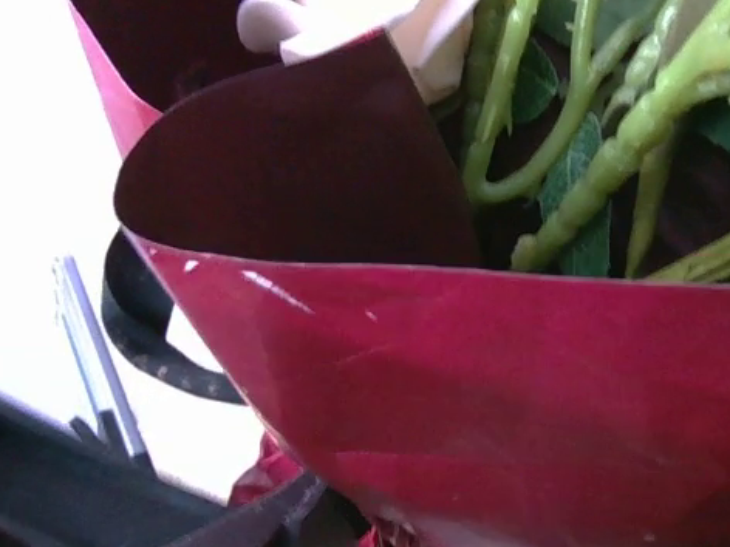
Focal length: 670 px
Does point (560,414) or point (419,212) sit farther from the camera? Tell me briefly.
Point (419,212) is further away.
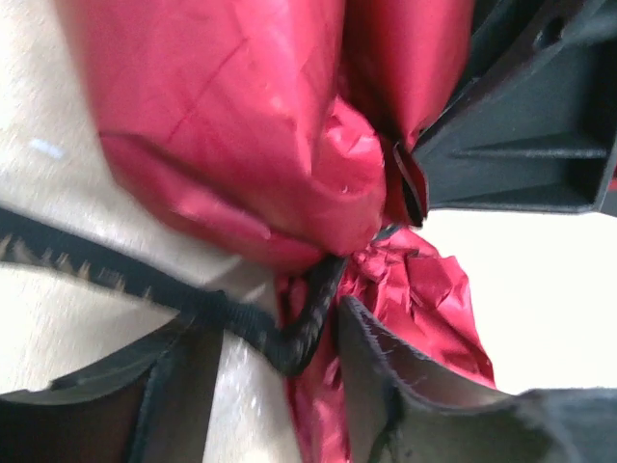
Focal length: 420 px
Does point (205,153) or point (434,382) sit farther from the camera? Tell me briefly.
Point (205,153) is further away.
